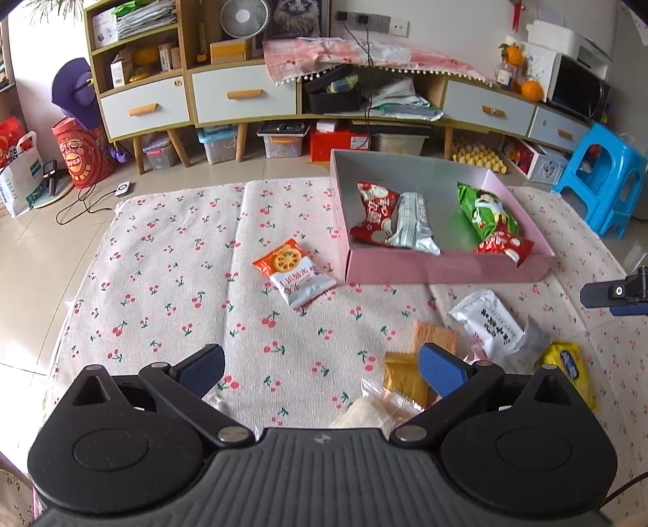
Out of the surface at (x=165, y=132) and the surface at (x=576, y=263), which one is the farther away?
[A] the surface at (x=165, y=132)
[B] the surface at (x=576, y=263)
A
Quick one: depth of the surface at (x=547, y=349)?
[A] 121 mm
[B] 221 mm
B
Compute the depth of the surface at (x=476, y=52) in camera coordinates.
[A] 968 mm
[B] 493 mm
A
How far is the surface at (x=124, y=69) to the surface at (x=576, y=263)?
[A] 1388 mm
[B] 1981 mm
A
Tell me if the surface at (x=124, y=69) is beyond 400 mm from the camera.
[A] Yes
[B] No
A
What's the 3D distance the surface at (x=330, y=300) to the surface at (x=165, y=132)?
[A] 1119 mm
[B] 1788 mm
A
How far are the surface at (x=476, y=52) and the surface at (x=547, y=349) from each other?
[A] 666 mm
[B] 456 mm
[C] 972 mm
[D] 1418 mm
D
